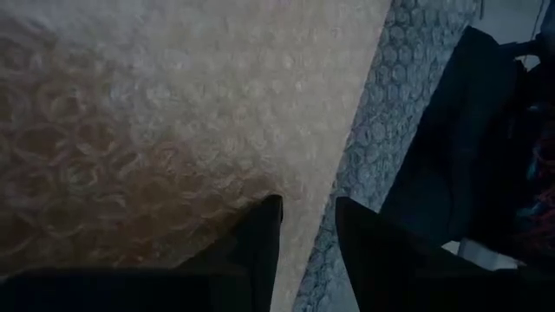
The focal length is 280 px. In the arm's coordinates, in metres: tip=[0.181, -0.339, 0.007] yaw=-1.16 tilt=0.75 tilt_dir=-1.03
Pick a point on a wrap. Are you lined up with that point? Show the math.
Wrap: at (173, 113)
Spot straight below the gripper: (289, 201)
Gap right in the image ~ -0.045 m
Gap up in the image ~ 0.039 m
Image right, in the arm's axes = (cos(yaw), sin(yaw)) = (cos(-1.16), sin(-1.16)) = (0.399, -0.917)
Image up, in the arm's axes = (-sin(yaw), cos(yaw)) = (0.917, 0.399)
Move = gap right * image right + gap up * image up = -0.045 * (0.399, -0.917) + 0.039 * (0.917, 0.399) = (0.018, 0.057) m
New position = tip + move = (0.181, -0.339) + (0.018, 0.057) = (0.199, -0.282) m
Length of the move = sqrt(0.018**2 + 0.057**2) = 0.060 m
Lined up (within 0.02 m)? 0.060 >= 0.02, so no
